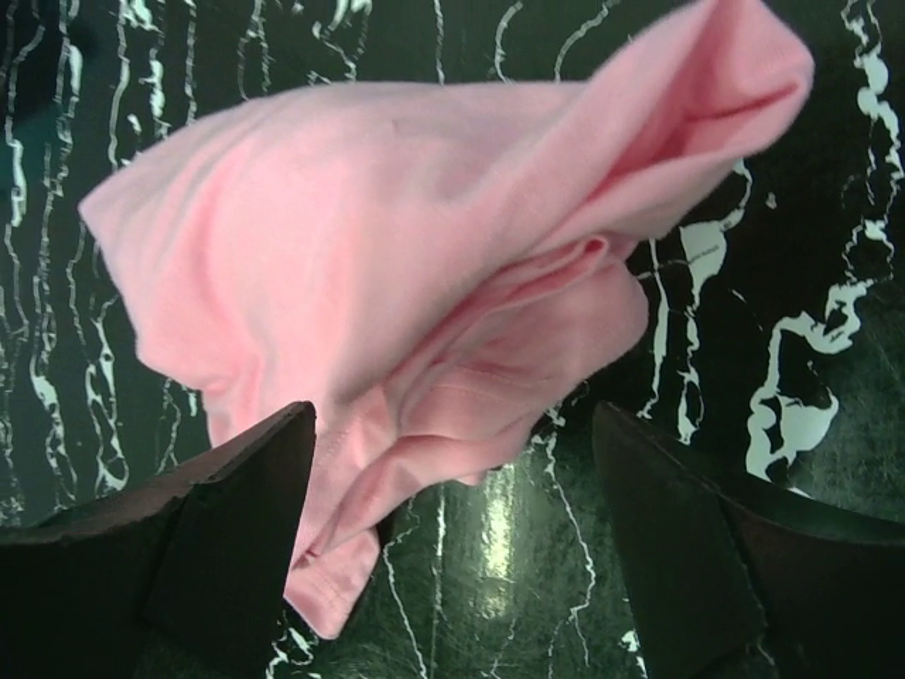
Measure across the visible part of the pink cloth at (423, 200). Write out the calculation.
Real span ≈ 13.3 cm
Edge pixels: (314, 88), (591, 371)
Span in the image = sqrt((591 - 314)^2 + (371 - 88)^2) = 396 px
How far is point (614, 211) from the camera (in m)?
0.119
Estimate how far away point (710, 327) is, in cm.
17.6
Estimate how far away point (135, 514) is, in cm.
7.8
